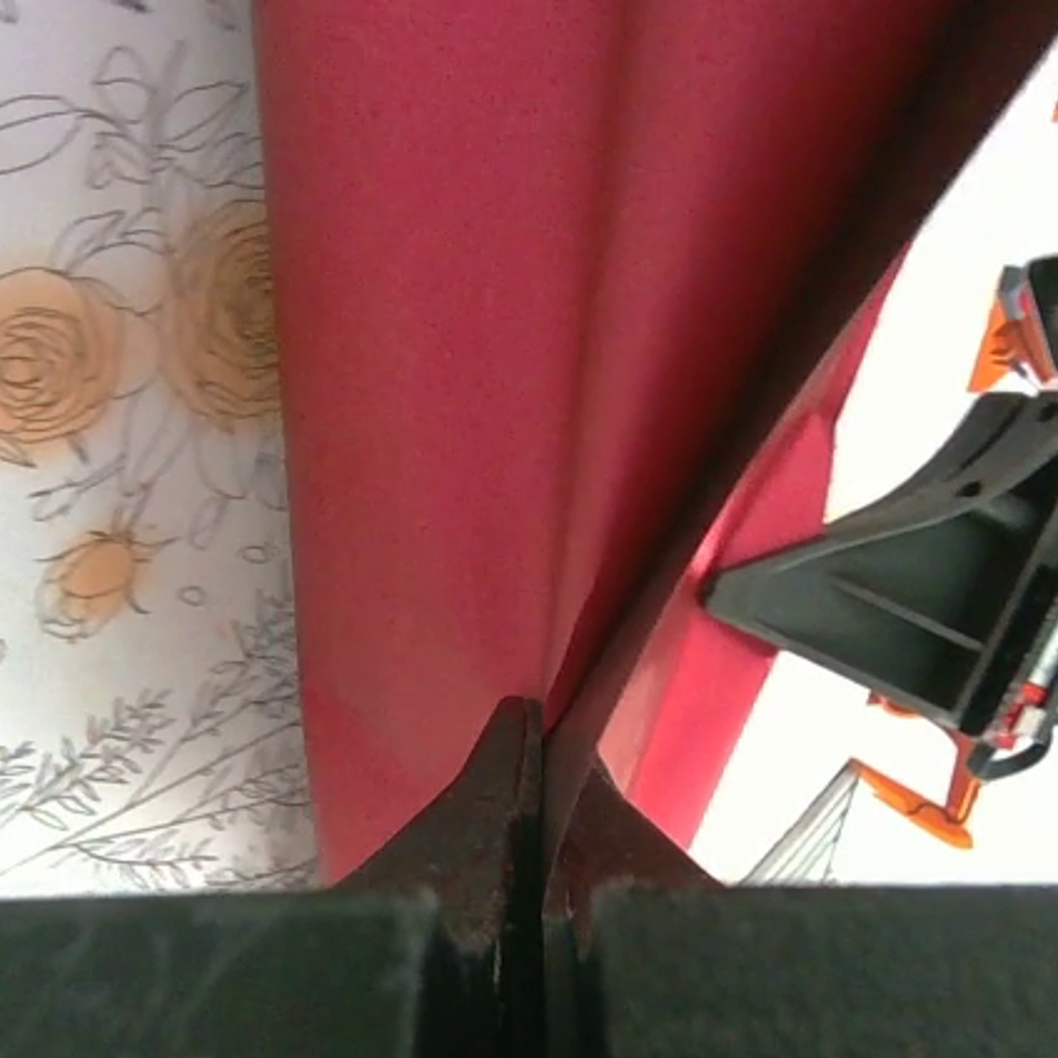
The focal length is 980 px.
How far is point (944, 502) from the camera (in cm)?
27.7
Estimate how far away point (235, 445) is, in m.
0.182
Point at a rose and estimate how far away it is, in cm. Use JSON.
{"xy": [220, 338], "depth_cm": 17.1}
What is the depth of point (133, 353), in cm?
15.8
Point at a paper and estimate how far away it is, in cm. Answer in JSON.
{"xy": [21, 612], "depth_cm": 15.8}
